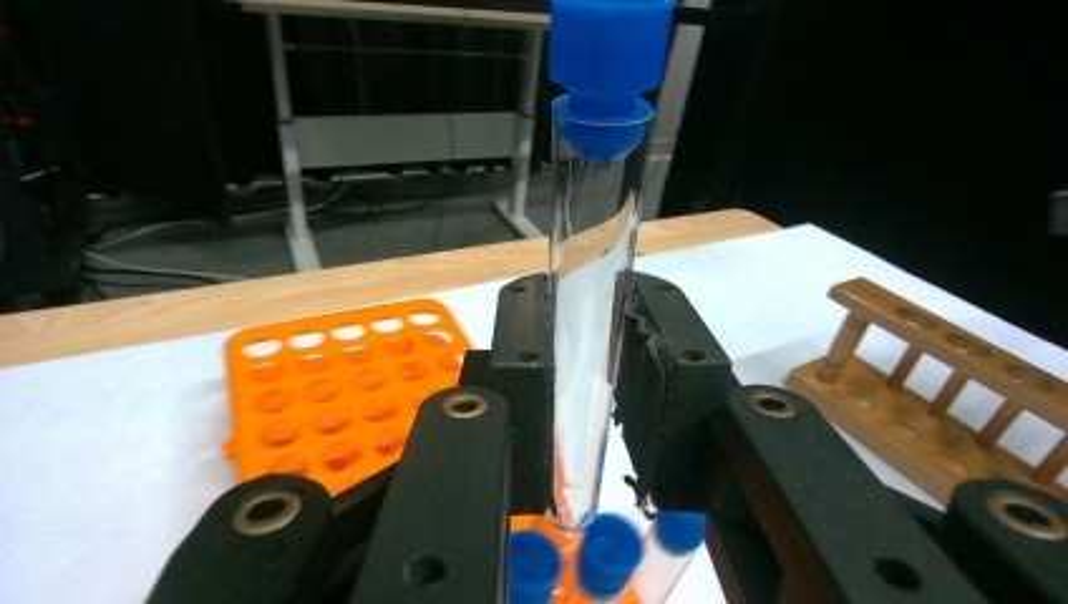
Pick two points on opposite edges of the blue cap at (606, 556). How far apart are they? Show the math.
Actual size ≈ 1.4 cm
Endpoints: (582, 544), (633, 570)
Size in the image = sqrt((633 - 582)^2 + (570 - 544)^2) = 57 px
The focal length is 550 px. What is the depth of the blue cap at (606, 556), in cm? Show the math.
Depth = focal length * actual size / size in the image = 550 * 1.4 / 57 = 13.5 cm
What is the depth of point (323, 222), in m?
1.87
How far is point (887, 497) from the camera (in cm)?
5.6
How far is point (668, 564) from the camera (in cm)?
15.8
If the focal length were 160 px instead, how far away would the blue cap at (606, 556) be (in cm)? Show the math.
Depth = focal length * actual size / size in the image = 160 * 1.4 / 57 = 3.9 cm
